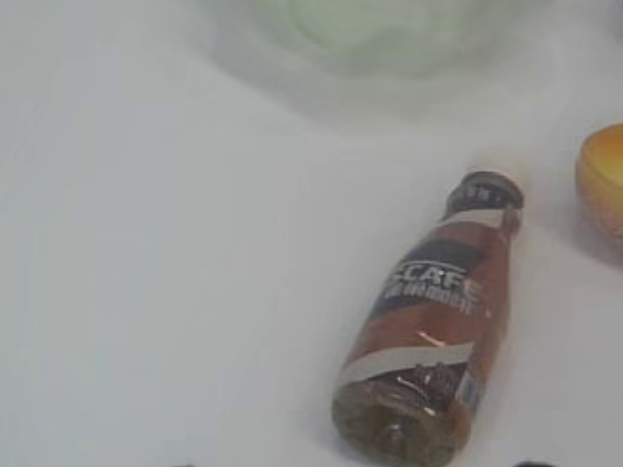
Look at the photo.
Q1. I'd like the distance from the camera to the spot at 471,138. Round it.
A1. About 21 inches

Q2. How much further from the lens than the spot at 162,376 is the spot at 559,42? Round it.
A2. About 7 inches

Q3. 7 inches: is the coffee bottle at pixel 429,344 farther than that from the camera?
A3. Yes

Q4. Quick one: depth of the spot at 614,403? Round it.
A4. About 16 inches

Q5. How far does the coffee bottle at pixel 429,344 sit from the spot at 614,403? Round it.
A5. About 4 inches

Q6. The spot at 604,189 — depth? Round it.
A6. About 17 inches

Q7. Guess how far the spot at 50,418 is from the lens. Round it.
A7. About 15 inches

